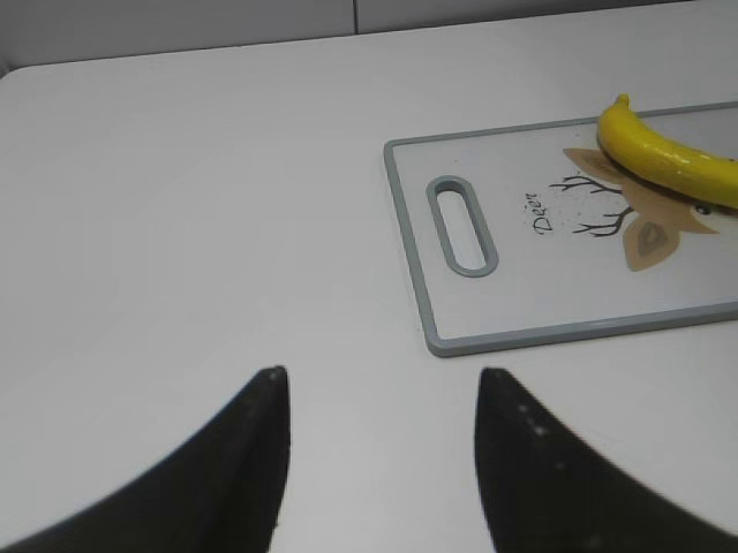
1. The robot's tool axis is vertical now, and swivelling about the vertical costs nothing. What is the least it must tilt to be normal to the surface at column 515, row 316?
1 degree
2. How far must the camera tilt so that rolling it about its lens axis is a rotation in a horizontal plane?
38 degrees
